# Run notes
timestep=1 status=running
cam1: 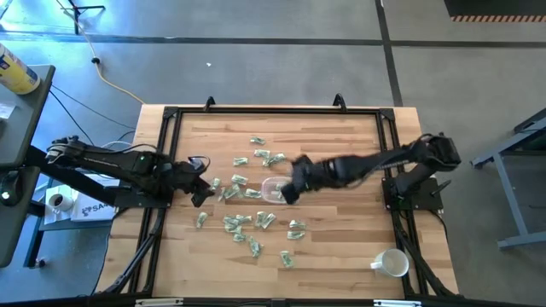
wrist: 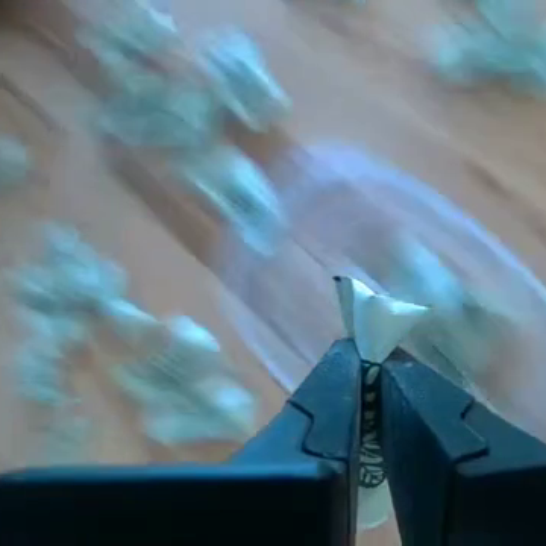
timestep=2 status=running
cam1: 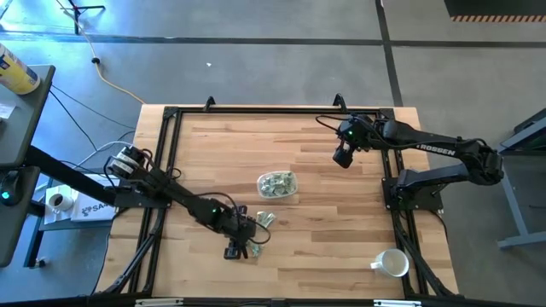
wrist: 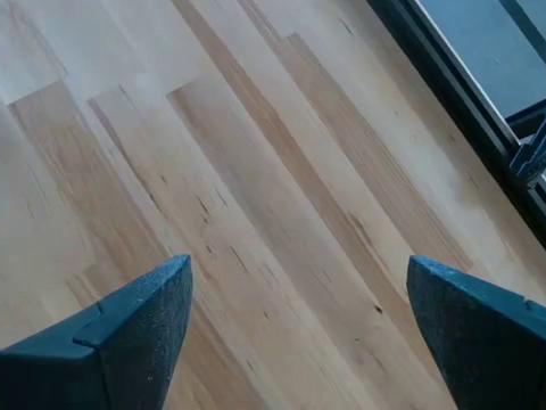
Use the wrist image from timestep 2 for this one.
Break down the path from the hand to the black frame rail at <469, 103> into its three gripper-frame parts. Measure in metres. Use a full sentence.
Relative to the gripper's fingertips, the black frame rail at <469, 103> is positioned 0.142 metres to the right, 0.031 metres up and 0.198 metres forward.

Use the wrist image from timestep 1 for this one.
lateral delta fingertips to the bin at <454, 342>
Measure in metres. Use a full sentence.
The side-to-side move that centers the gripper on the bin at <454, 342> is 0.046 metres to the right.

